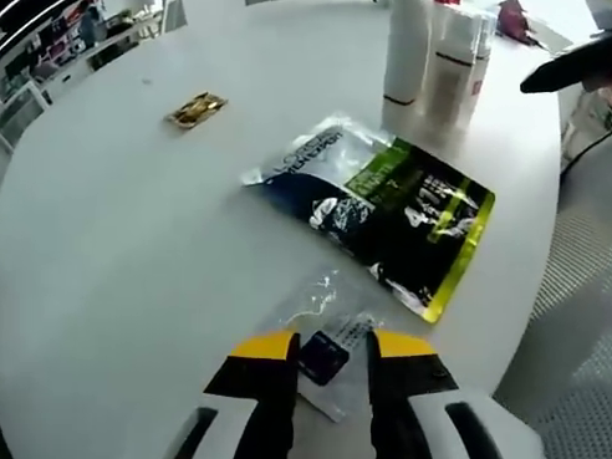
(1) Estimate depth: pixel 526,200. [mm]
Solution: 162
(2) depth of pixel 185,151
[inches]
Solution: 8.8
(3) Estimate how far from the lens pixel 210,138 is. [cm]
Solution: 22.9
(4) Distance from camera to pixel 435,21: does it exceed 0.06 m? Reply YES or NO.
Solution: YES.
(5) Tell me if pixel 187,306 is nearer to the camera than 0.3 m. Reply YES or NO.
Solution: YES.
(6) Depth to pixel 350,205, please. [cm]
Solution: 16.7
